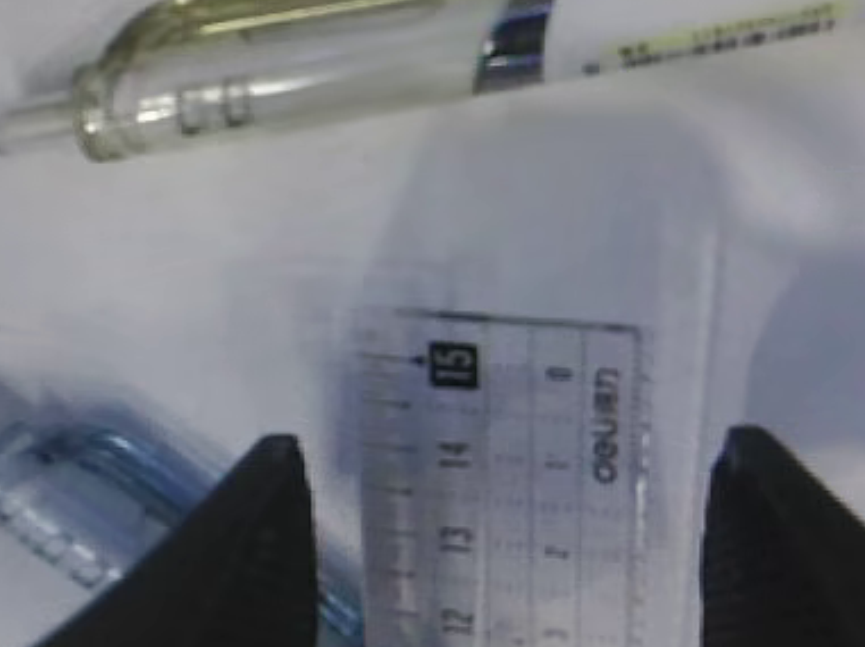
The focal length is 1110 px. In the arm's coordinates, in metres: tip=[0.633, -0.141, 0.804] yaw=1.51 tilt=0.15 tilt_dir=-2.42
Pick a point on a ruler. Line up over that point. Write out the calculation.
Ruler: pixel (521, 568)
Where the gripper would land: (500, 462)
Offset right in the image ~ 0.003 m
Offset up in the image ~ -0.010 m
Image right, in the arm's axes = (cos(yaw), sin(yaw)) = (cos(1.51), sin(1.51)) = (0.061, 0.998)
Image up, in the arm's axes = (-sin(yaw), cos(yaw)) = (-0.998, 0.061)
Move = offset right * image right + offset up * image up = 0.003 * (0.061, 0.998) + (-0.010) * (-0.998, 0.061) = (0.010, 0.002) m
New position = tip + move = (0.633, -0.141) + (0.010, 0.002) = (0.643, -0.139) m
Distance to move = sqrt(0.010**2 + 0.002**2) = 0.010 m
Lined up before the move (within 0.02 m)? 0.010 < 0.02, so yes
